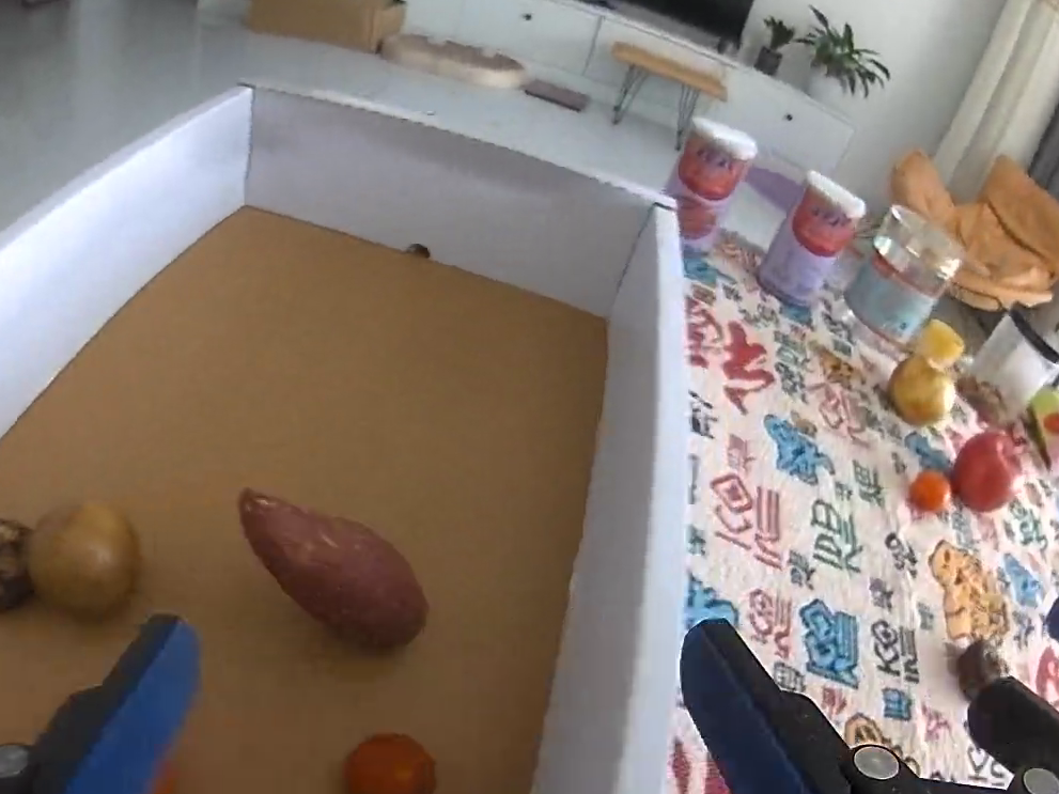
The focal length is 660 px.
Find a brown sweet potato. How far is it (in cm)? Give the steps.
Pixel: (346, 576)
Edges: (300, 605), (358, 523)
Size in pixels = √((358 - 300)² + (605 - 523)²) = 100 px
Actual size ≈ 3.7 cm
Depth = focal length × actual size / size in pixels = 660 × 3.7 / 100 = 24.4 cm
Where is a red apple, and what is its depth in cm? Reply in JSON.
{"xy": [987, 465], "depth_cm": 39.1}
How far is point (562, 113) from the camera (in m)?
2.290
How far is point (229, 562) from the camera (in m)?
0.274
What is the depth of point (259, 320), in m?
0.381
